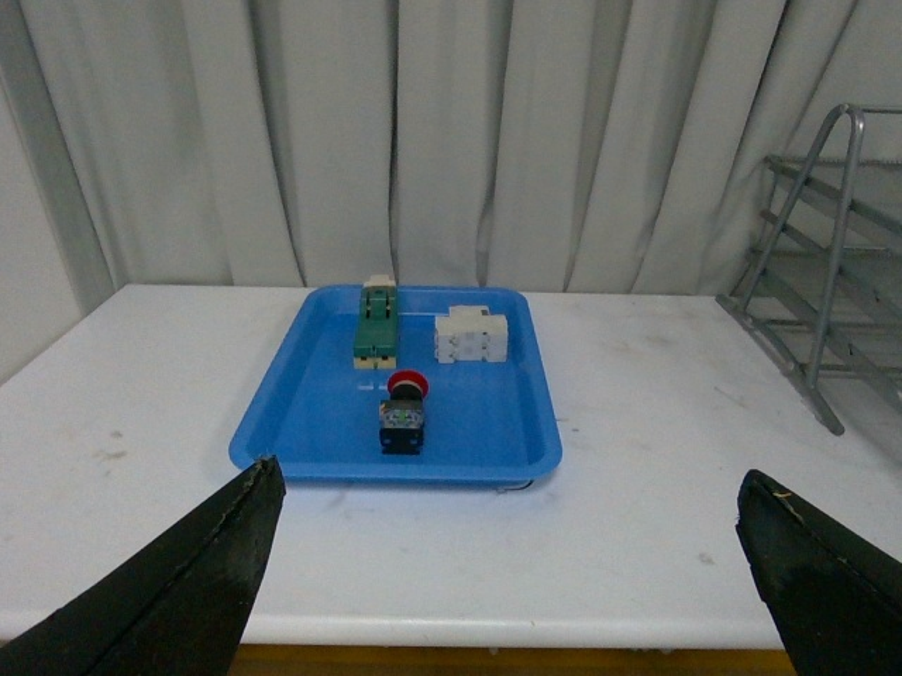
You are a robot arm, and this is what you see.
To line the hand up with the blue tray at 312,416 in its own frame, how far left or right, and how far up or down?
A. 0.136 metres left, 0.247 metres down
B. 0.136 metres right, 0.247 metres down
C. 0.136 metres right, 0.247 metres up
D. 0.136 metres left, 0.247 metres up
A

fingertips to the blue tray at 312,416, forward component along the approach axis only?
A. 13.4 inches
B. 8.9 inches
A

